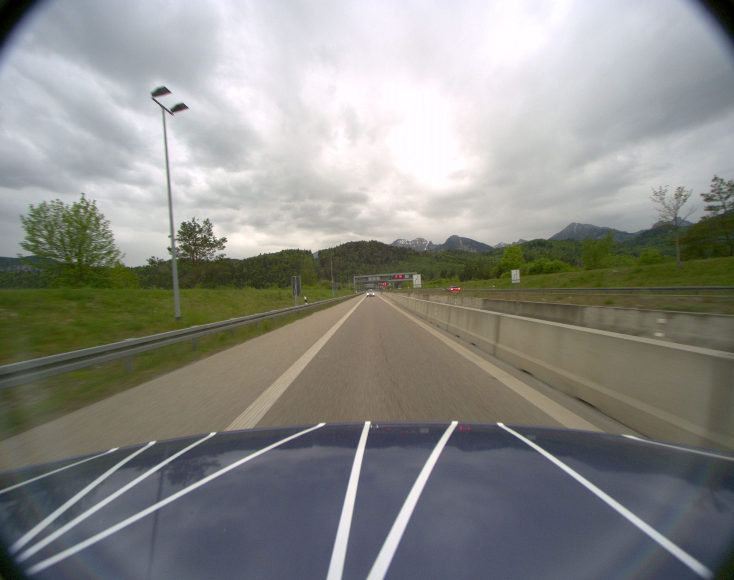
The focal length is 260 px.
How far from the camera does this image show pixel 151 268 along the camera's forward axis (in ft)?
74.2

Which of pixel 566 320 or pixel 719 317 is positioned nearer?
pixel 719 317

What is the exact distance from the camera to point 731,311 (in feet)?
17.9

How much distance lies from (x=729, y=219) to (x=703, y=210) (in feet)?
6.88

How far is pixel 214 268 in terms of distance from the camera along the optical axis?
2617 cm

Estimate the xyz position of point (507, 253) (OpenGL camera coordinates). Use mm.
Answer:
(26250, 7419, -48704)

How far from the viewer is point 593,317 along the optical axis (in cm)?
761

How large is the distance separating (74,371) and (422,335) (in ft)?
27.3

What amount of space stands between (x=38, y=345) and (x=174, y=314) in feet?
18.0

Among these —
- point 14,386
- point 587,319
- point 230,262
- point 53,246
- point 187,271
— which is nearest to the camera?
point 14,386

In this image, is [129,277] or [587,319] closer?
[587,319]

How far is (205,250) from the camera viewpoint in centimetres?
2633

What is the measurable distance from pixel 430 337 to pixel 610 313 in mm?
4902

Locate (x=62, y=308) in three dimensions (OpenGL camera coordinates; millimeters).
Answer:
(-12027, -627, -10142)

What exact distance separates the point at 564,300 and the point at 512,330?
22.9ft

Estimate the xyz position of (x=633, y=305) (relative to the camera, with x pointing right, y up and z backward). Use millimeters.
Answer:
(7622, -349, -7406)

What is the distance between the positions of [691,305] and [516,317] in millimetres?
5240

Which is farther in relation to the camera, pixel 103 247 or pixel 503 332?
pixel 103 247

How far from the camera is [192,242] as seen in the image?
78.7ft

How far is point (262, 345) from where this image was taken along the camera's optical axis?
8.36 metres

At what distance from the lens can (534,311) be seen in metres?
10.3

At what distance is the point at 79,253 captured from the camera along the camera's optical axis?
16845 mm

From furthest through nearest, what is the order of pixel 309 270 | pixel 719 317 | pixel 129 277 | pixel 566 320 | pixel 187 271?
pixel 309 270, pixel 187 271, pixel 129 277, pixel 566 320, pixel 719 317
